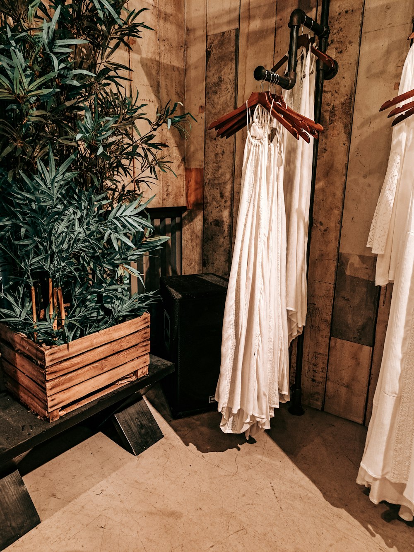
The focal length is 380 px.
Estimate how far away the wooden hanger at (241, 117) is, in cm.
152.2
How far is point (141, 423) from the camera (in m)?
1.918
